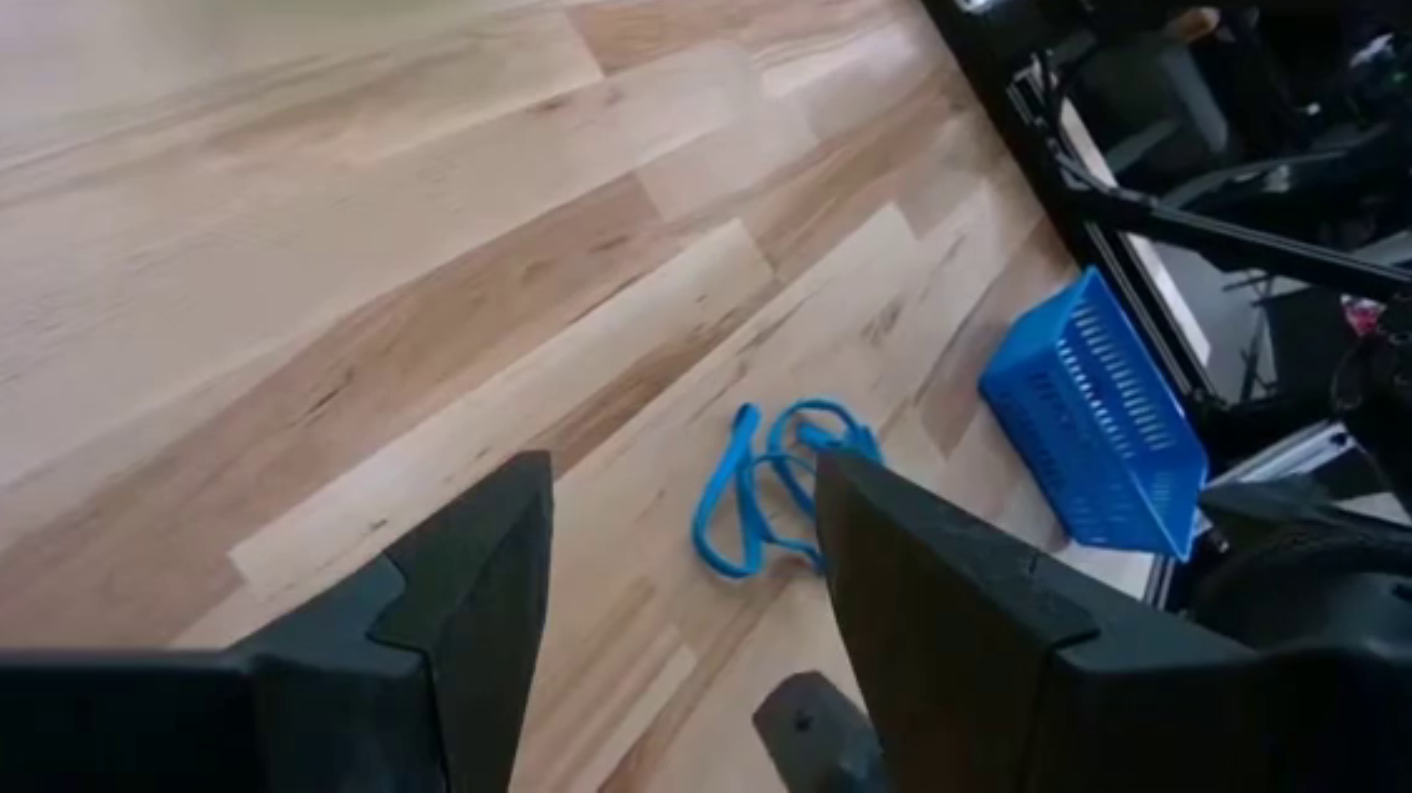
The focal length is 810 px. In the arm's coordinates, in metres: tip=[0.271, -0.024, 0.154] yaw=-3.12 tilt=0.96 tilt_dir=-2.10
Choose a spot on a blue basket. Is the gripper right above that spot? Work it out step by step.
Blue basket: pixel (1075, 388)
Spot straight below the gripper: (309, 610)
Offset right in the image ~ 0.383 m
Offset up in the image ~ 0.138 m
Image right, in the arm's axes = (cos(yaw), sin(yaw)) = (cos(-3.12), sin(-3.12)) = (-1.000, -0.022)
Image up, in the arm's axes = (-sin(yaw), cos(yaw)) = (0.022, -1.000)
Move = offset right * image right + offset up * image up = 0.383 * (-1.000, -0.022) + 0.138 * (0.022, -1.000) = (-0.380, -0.146) m
Goal = tip + move = (0.271, -0.024) + (-0.380, -0.146) = (-0.109, -0.170) m
Length of the move = sqrt((-0.380)**2 + (-0.146)**2) = 0.407 m
Lined up (within 0.02 m)? 0.407 >= 0.02, so no
